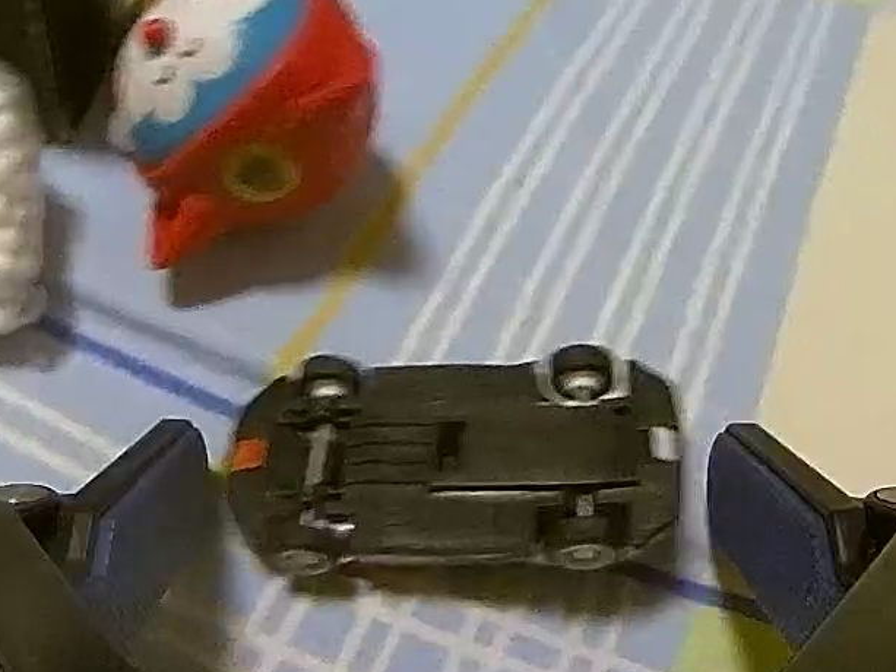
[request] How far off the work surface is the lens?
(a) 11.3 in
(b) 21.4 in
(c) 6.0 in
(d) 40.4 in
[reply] (c) 6.0 in
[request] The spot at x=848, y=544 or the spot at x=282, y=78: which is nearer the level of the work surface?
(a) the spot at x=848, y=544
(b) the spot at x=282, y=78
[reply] (b) the spot at x=282, y=78
